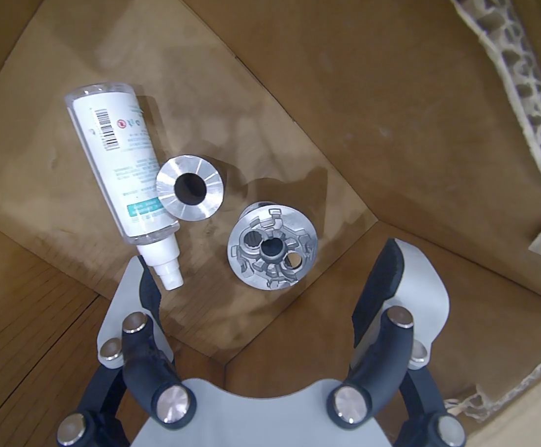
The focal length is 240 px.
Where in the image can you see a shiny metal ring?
(190,187)

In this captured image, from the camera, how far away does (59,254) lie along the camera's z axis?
0.190 metres

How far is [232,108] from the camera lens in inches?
6.84

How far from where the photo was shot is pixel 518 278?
9.6 cm

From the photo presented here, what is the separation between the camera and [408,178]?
0.370 feet

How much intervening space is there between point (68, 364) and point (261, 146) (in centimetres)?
19.8

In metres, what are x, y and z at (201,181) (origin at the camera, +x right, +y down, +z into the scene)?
(-0.042, -0.025, 0.148)

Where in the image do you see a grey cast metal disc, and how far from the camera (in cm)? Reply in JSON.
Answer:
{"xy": [271, 248], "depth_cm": 15.7}

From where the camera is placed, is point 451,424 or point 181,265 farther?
point 181,265

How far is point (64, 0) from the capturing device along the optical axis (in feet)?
0.457

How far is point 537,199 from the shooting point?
0.058m

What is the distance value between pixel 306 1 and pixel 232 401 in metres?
0.118

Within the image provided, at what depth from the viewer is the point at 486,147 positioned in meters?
0.061

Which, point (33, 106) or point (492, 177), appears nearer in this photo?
point (492, 177)

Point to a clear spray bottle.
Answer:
(121, 167)

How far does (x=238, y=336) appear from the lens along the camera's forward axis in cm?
23.6

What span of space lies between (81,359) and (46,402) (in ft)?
0.111

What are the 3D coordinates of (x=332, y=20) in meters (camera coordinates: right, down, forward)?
(0.019, -0.062, 0.070)

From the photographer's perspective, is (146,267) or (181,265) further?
(181,265)

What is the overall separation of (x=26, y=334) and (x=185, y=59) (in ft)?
0.676
